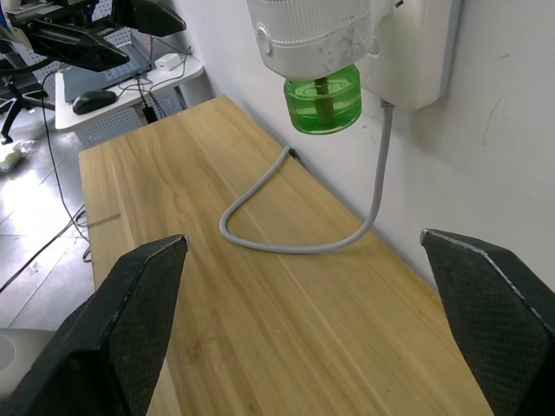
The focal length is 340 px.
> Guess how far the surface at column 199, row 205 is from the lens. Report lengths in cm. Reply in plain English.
The camera is separated from the surface at column 199, row 205 by 44.8 cm.
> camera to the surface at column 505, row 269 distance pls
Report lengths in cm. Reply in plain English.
Along the camera's viewing axis, the surface at column 505, row 269 is 6.9 cm out.
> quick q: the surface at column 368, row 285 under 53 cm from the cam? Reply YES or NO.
YES
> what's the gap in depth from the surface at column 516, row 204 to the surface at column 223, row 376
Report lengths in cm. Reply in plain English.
The depth gap between the surface at column 516, row 204 and the farther surface at column 223, row 376 is 8.6 cm.
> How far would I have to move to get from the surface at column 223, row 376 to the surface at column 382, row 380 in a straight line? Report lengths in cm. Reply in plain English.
Measured point to point, the surface at column 223, row 376 and the surface at column 382, row 380 are 12.9 cm apart.
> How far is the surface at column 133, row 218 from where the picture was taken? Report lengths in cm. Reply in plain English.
Relative to the camera, the surface at column 133, row 218 sits at a depth of 45.2 cm.
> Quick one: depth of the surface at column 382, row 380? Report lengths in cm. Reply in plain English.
Looking through the camera, the surface at column 382, row 380 is about 25.7 cm away.
